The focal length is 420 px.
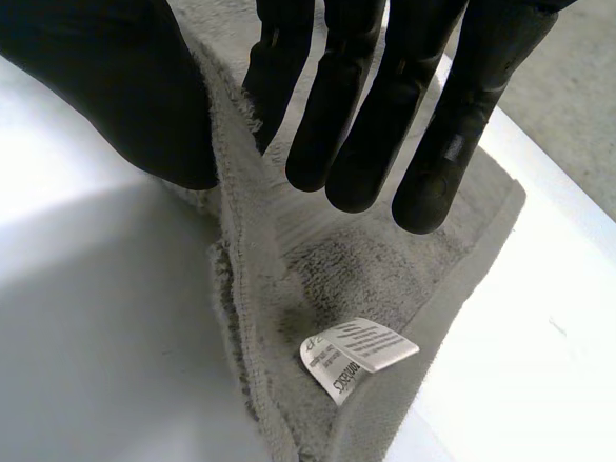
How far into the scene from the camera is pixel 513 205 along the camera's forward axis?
36.2 cm

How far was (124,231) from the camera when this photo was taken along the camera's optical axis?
14.3 cm

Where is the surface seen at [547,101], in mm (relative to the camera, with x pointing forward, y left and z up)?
(571, -327, 178)

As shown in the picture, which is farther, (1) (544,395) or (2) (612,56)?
(2) (612,56)

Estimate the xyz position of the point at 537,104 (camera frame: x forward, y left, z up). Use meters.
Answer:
(0.579, -0.318, 0.176)

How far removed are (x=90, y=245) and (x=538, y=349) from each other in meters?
0.25

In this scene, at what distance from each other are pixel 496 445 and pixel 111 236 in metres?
0.18

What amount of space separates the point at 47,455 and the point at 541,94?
655 mm

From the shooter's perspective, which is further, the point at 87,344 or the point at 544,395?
the point at 544,395

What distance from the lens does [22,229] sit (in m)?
0.12

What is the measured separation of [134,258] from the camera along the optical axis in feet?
0.46

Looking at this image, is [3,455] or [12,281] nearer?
[3,455]

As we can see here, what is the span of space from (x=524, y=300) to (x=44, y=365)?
27.2 centimetres

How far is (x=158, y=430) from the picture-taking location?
0.11 m

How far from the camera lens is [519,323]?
0.840ft

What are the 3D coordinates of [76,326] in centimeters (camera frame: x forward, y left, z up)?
(11.7, 6.7, -2.8)

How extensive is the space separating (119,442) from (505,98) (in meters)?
0.64

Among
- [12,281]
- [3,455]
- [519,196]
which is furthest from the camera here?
[519,196]

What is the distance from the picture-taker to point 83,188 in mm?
143

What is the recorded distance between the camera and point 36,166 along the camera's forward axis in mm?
138

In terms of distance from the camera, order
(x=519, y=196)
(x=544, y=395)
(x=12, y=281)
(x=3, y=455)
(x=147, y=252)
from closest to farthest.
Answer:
(x=3, y=455), (x=12, y=281), (x=147, y=252), (x=544, y=395), (x=519, y=196)

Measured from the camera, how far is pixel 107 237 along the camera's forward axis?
0.455 feet

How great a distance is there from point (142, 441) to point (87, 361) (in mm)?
27
